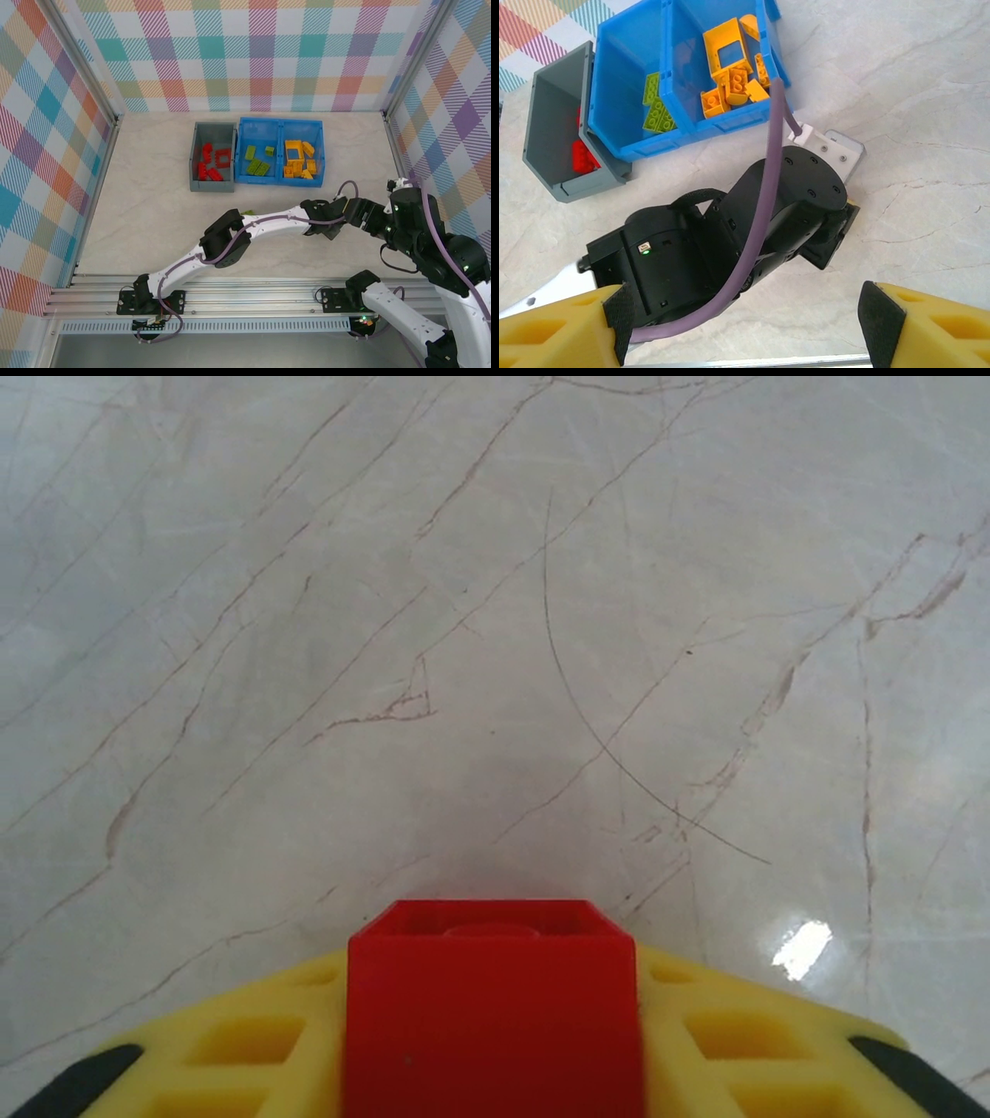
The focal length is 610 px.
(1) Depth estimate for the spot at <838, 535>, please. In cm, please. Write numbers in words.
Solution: Ten centimetres.
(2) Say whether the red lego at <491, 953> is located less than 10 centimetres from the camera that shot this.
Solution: Yes.
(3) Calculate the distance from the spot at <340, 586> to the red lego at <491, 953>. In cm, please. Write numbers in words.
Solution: Seven centimetres.
